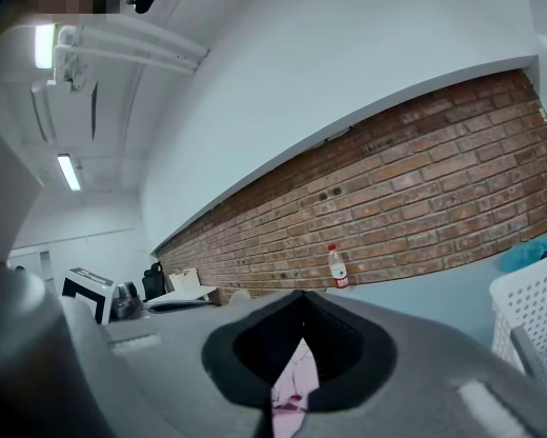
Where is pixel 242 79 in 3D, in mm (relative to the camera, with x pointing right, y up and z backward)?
(-212, 804, -752)

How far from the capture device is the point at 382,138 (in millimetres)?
490

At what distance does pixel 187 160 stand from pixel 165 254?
2.244m

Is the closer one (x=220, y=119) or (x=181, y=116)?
(x=220, y=119)

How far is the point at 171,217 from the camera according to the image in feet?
5.513

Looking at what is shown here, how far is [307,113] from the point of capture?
0.542 meters

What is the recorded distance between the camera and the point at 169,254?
8.237ft

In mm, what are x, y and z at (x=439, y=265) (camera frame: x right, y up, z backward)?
(629, -195, -408)

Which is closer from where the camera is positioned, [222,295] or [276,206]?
[276,206]

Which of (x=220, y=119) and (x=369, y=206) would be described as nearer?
(x=369, y=206)

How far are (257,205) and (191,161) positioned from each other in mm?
718

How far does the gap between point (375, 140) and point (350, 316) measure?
676mm

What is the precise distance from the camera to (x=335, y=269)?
0.622m

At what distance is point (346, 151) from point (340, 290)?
1.979ft

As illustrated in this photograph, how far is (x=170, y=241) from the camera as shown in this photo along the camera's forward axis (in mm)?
2330

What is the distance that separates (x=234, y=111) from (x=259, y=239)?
0.786m

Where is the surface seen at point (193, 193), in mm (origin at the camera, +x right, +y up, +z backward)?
(-654, 202, -1245)

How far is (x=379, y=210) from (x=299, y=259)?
476 millimetres

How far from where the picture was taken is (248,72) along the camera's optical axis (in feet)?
2.346

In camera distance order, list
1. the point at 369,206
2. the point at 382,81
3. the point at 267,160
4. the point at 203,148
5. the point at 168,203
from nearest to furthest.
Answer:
the point at 382,81
the point at 369,206
the point at 267,160
the point at 203,148
the point at 168,203

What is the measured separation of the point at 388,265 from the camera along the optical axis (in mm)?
545

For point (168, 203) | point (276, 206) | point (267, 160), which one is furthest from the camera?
point (168, 203)

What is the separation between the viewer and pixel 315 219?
0.740 metres
